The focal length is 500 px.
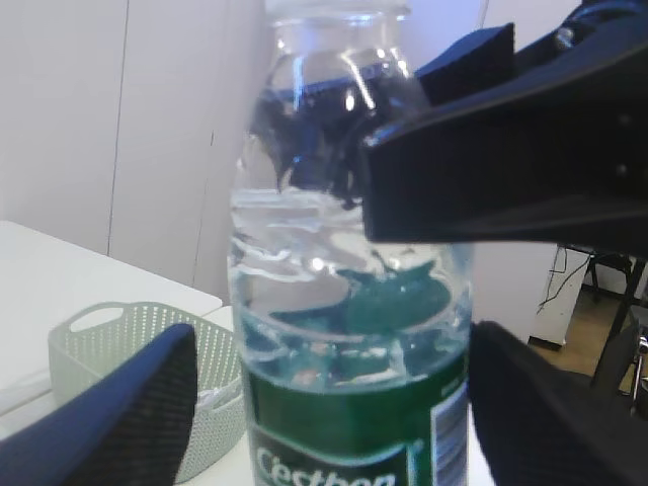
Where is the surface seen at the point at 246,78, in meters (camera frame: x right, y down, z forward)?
(-0.269, -0.507, 1.716)

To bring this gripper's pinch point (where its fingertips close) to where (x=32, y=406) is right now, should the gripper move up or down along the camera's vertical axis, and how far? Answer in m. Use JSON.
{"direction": "down", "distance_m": 0.161}

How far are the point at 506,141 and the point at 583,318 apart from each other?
3.650 metres

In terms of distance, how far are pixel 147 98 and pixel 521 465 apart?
141.0cm

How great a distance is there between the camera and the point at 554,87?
8.1cm

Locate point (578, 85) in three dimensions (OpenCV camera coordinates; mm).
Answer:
(41, -22, 80)

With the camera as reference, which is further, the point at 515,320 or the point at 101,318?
the point at 515,320

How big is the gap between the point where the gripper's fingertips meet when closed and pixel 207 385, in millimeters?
509

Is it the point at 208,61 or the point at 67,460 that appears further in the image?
the point at 208,61

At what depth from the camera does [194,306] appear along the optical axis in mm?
846

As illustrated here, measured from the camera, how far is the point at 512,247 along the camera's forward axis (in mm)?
1719

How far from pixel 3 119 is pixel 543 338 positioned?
268.0 centimetres

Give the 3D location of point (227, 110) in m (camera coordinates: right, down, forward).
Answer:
(-0.326, -0.385, 1.669)

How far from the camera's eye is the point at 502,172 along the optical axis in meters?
0.087

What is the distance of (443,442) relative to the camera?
0.103 m

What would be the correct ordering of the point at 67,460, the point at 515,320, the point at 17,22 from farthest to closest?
the point at 515,320
the point at 17,22
the point at 67,460

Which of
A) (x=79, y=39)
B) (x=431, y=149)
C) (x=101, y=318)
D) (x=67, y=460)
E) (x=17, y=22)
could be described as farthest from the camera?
(x=79, y=39)

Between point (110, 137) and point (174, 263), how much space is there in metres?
0.517

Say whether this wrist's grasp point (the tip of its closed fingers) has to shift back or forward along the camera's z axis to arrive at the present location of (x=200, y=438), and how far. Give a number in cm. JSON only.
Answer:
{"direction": "forward", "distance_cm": 32.9}

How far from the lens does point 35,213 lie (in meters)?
1.147

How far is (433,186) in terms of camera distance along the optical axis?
0.089 metres

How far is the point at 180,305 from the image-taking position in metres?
0.840

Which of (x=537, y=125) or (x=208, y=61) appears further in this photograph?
(x=208, y=61)

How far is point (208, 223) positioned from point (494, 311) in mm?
1061

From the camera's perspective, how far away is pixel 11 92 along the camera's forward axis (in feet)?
3.349

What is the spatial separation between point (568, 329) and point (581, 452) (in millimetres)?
3336

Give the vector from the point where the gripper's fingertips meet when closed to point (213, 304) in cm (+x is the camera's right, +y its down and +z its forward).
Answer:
(-19.6, 10.4, 74.3)
